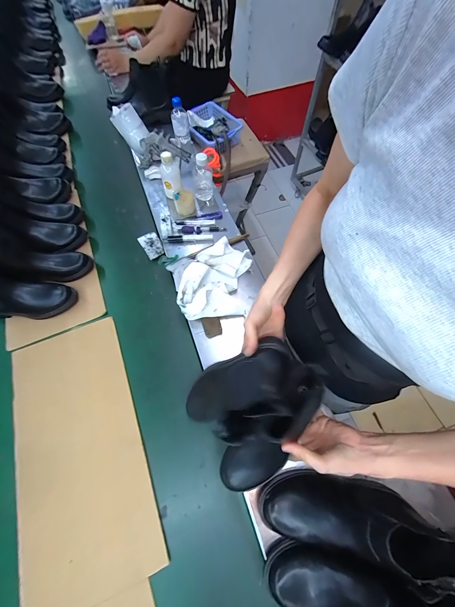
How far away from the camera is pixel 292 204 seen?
189.3 centimetres

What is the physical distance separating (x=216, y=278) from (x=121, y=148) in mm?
781

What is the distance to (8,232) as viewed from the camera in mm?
599

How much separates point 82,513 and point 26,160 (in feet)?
3.471

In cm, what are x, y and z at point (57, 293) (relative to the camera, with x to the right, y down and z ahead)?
(-46.5, -2.7, 63.3)

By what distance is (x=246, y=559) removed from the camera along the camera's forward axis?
425 millimetres

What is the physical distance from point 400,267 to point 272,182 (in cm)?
197.8

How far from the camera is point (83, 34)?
133.3cm

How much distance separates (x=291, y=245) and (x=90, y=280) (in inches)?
22.83

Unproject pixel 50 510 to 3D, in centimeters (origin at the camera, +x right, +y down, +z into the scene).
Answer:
(-34.5, 40.4, 45.2)

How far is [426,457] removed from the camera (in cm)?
29.7

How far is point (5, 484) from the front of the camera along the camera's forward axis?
0.509 m

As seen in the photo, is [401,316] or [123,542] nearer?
[401,316]

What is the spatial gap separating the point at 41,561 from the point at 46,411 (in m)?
0.255

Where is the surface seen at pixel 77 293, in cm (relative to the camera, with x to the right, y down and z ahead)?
(-43.3, -3.0, 67.0)

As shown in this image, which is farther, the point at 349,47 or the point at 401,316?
the point at 349,47

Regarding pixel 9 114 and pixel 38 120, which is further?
pixel 38 120

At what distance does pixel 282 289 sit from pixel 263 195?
169.0 cm

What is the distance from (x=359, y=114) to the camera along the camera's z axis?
21.6cm

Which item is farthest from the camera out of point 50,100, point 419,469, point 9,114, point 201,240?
point 50,100

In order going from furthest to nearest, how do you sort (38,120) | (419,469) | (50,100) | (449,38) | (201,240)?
1. (50,100)
2. (38,120)
3. (201,240)
4. (419,469)
5. (449,38)

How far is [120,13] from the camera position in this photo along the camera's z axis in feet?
4.483

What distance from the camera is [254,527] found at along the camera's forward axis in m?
0.427
